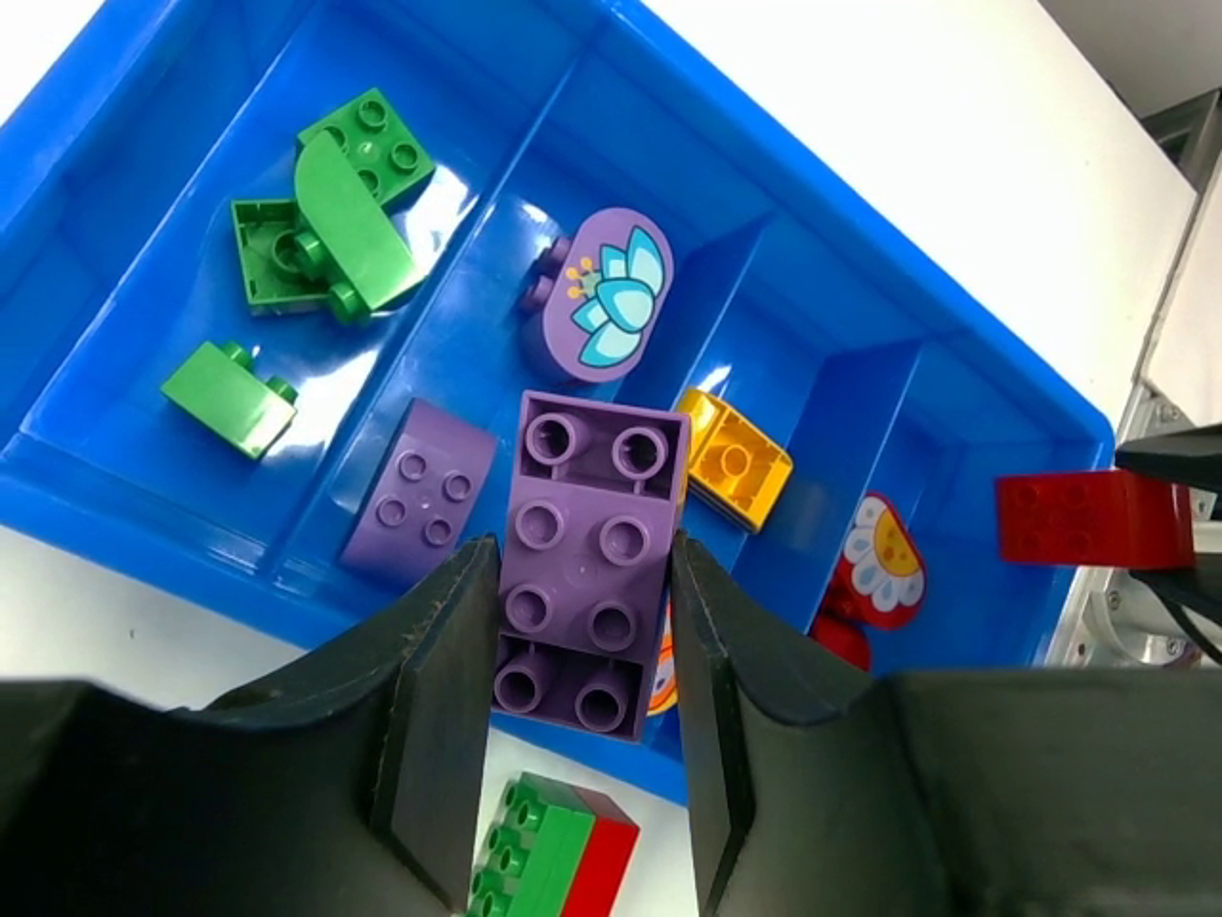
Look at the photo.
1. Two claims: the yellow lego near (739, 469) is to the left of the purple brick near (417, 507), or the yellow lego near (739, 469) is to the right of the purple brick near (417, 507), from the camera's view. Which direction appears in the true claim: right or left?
right
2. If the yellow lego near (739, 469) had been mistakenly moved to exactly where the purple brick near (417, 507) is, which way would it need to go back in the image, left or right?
right
